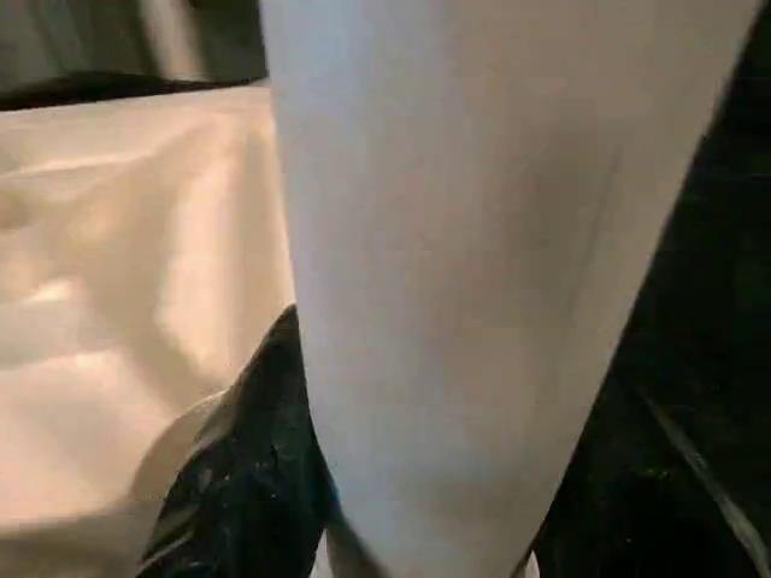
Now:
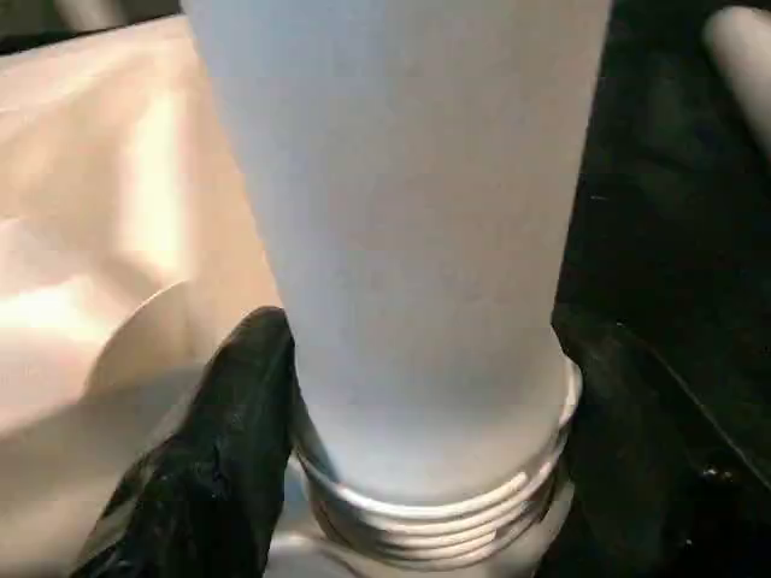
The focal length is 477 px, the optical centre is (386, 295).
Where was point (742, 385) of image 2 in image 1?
out of view
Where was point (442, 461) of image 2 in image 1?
out of view
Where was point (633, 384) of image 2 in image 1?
on the gripper
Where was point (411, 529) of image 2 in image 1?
out of view
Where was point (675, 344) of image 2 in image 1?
out of view
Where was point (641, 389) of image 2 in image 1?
on the gripper
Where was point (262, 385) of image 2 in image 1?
on the gripper
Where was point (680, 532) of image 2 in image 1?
on the gripper
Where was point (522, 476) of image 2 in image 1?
out of view
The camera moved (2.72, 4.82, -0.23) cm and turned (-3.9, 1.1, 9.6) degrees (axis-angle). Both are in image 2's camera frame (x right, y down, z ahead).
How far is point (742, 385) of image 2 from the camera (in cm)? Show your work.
Same point in image 1: out of view, so can't triangulate
Depth ≈ 11.9 cm
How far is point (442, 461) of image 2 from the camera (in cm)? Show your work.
Same point in image 1: out of view, so can't triangulate
Depth ≈ 7.2 cm
